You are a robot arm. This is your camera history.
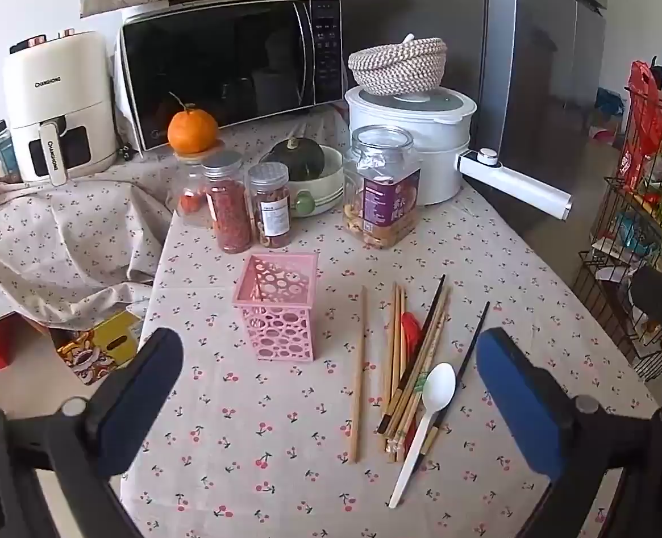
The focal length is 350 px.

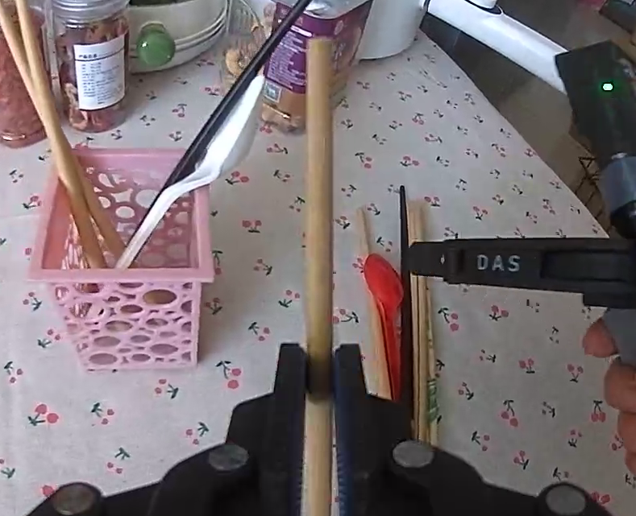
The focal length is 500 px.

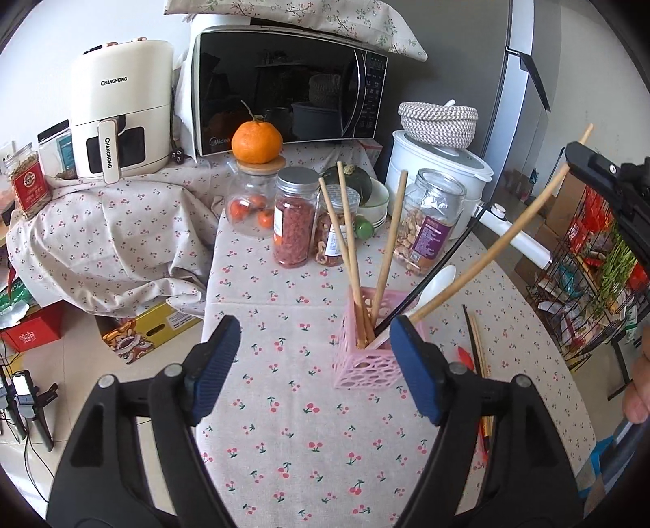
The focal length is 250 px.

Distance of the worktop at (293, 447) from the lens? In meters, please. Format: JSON {"result_m": 0.198}
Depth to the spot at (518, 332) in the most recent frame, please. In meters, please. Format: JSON {"result_m": 0.320}
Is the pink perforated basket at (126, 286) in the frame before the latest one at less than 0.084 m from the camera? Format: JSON {"result": false}
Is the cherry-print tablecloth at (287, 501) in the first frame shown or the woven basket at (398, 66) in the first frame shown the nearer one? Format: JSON {"result": "cherry-print tablecloth"}
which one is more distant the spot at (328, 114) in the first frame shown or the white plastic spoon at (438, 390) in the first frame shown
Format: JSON {"result": "spot at (328, 114) in the first frame shown"}
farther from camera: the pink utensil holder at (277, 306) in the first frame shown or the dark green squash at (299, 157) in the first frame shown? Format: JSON {"result": "dark green squash"}
